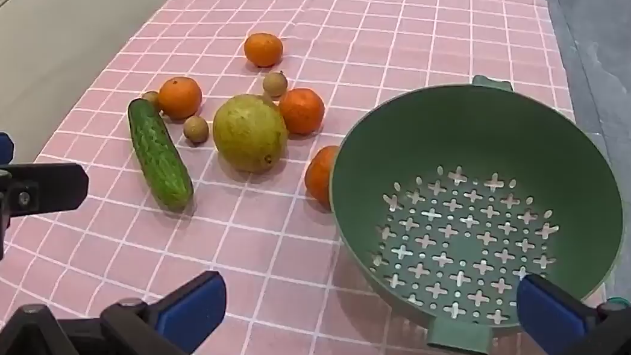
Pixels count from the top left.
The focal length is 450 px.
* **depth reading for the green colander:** 381 mm
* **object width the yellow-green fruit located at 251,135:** 68 mm
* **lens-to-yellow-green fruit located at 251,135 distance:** 361 mm
